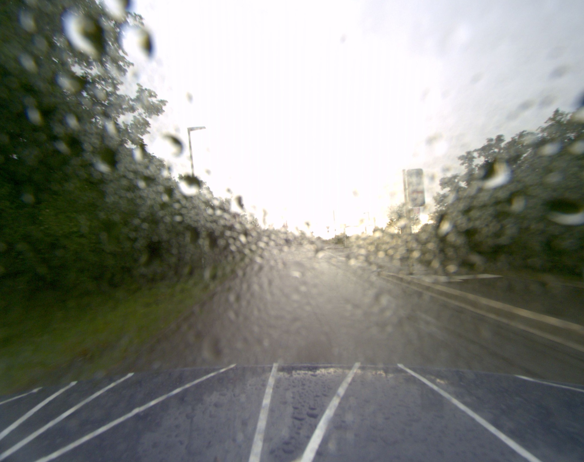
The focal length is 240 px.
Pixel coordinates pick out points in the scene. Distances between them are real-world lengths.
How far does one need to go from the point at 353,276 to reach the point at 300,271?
2.61 m

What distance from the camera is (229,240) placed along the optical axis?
46.8 ft

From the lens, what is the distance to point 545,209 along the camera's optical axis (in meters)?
7.00

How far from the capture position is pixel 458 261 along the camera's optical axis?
9987 millimetres

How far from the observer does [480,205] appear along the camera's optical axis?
8.63 metres

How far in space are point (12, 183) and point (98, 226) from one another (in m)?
3.32

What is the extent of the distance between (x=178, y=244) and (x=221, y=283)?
2.39m

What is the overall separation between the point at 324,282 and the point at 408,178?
465cm

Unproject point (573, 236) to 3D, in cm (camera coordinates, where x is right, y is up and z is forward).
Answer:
(710, -16, 666)

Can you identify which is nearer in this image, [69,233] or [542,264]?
[69,233]

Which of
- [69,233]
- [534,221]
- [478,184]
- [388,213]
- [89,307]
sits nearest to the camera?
[69,233]

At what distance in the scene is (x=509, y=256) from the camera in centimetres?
857

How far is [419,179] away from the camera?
8.79 meters

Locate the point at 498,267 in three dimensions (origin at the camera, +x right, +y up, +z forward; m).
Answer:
(6.98, -1.28, 8.71)

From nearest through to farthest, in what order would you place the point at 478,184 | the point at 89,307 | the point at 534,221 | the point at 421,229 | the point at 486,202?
the point at 89,307 → the point at 534,221 → the point at 486,202 → the point at 478,184 → the point at 421,229

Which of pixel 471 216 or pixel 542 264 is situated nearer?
pixel 542 264

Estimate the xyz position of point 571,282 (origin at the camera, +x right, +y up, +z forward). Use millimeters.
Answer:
(6760, -1282, 6339)

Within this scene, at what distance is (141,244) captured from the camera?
803 cm

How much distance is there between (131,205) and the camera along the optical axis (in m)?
9.19

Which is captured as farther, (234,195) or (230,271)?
(234,195)

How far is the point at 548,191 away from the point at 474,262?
3.76 meters

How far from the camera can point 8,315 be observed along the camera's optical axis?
4.48m

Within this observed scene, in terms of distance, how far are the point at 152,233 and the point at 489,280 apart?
1109 cm
